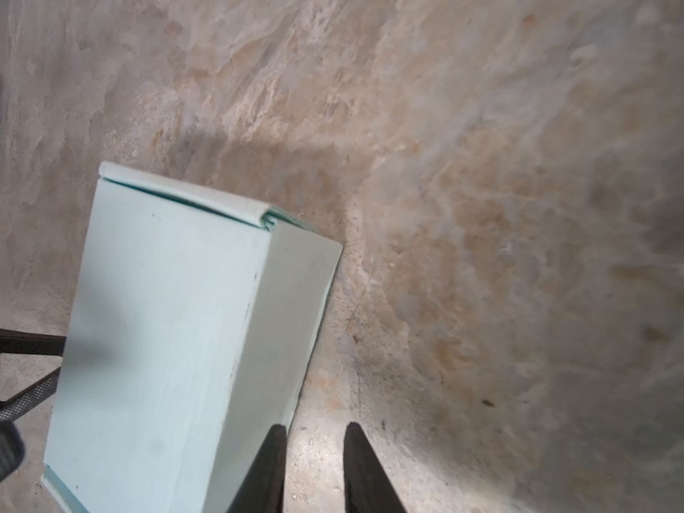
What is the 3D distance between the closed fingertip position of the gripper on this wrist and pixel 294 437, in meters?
0.045

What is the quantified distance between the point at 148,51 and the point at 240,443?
0.225 m

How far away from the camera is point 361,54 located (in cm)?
13.4

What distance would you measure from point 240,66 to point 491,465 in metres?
0.203

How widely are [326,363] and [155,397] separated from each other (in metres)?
0.071

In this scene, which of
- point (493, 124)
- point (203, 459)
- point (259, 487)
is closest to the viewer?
point (259, 487)

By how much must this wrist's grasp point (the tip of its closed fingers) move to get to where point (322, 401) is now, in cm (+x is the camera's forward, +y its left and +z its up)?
(3.5, -0.3, -0.4)

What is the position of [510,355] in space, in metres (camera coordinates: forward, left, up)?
(0.105, -0.057, -0.032)

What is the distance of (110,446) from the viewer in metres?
0.111

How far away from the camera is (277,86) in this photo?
0.147 m

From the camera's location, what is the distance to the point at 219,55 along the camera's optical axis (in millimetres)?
162

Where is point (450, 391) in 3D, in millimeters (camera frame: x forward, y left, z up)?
(110, -40, -48)

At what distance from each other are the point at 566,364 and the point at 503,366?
0.017 meters

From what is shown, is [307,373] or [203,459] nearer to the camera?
[203,459]

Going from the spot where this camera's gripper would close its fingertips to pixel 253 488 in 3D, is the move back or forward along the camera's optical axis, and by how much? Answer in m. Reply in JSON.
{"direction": "back", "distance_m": 0.028}

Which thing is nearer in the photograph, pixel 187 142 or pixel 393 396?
pixel 393 396

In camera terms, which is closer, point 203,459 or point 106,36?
point 203,459

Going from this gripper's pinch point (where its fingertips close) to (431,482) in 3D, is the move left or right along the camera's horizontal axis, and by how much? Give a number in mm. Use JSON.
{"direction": "right", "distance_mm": 45}

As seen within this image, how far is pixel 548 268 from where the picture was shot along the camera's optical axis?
0.343ft

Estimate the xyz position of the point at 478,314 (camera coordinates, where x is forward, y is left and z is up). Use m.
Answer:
(0.109, -0.048, -0.020)

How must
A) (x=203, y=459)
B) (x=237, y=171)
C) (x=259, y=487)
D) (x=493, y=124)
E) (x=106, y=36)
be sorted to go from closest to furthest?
(x=259, y=487) < (x=203, y=459) < (x=493, y=124) < (x=237, y=171) < (x=106, y=36)

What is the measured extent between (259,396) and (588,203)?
12.7 cm

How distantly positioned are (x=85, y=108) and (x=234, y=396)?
0.804ft

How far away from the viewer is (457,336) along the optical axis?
11.1 cm

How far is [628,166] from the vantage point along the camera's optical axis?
101 mm

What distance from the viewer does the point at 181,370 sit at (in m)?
0.100

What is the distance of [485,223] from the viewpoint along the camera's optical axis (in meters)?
0.112
